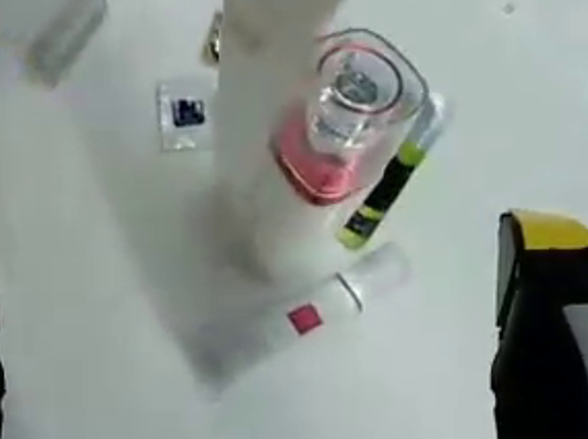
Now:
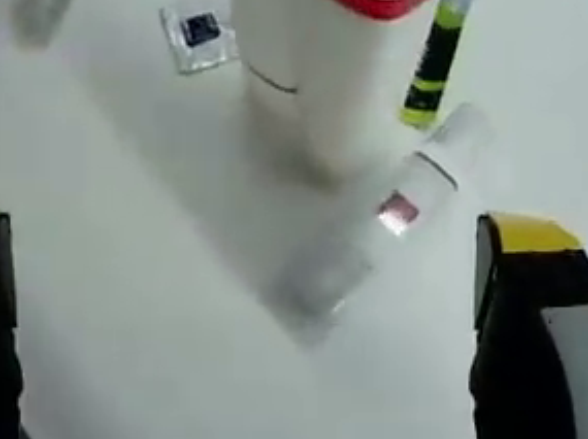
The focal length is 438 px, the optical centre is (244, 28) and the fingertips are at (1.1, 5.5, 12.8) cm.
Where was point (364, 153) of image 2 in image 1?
[293, 265]
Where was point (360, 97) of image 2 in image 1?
[292, 237]
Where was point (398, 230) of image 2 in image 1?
[301, 332]
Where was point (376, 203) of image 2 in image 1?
[290, 308]
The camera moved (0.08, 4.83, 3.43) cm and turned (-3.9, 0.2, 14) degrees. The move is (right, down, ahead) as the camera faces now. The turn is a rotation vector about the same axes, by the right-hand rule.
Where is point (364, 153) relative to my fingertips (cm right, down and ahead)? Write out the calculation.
Same point in image 1: (293, 265)
Lens distortion: too large to triangulate
Depth ≈ 19.0 cm
Right of the camera ≈ 5.5 cm
Down from the camera ≈ 5.8 cm
Offset = (right, down, depth) − fingertips = (5.5, 5.8, 19.0) − (1.1, 5.5, 12.8) = (4.4, 0.3, 6.2) cm
Between the fingers? no
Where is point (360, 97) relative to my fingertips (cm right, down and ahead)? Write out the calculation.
Same point in image 1: (292, 237)
Lens distortion: too large to triangulate
Depth ≈ 14.8 cm
Right of the camera = (x − centre x) × depth ÷ focal length = (360 − 244) × 14.8 ÷ 438 = 3.9 cm
Down from the camera = (y − centre y) × depth ÷ focal length = (97 − 28) × 14.8 ÷ 438 = 2.3 cm
Offset = (right, down, depth) − fingertips = (3.9, 2.3, 14.8) − (1.1, 5.5, 12.8) = (2.8, -3.2, 2.0) cm
Between the fingers? no
